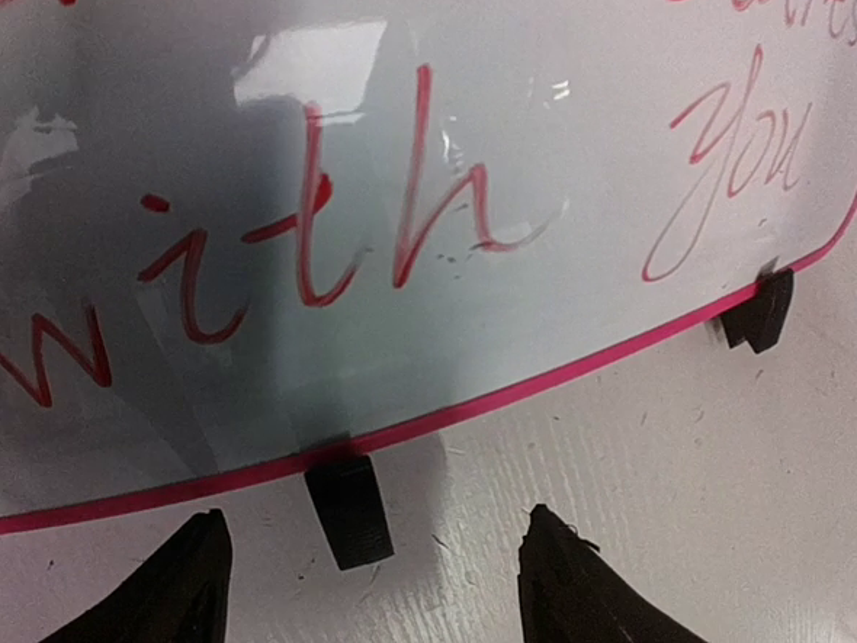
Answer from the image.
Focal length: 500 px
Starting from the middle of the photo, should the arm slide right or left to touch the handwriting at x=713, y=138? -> right
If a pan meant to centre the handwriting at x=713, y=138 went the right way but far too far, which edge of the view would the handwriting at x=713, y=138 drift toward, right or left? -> left
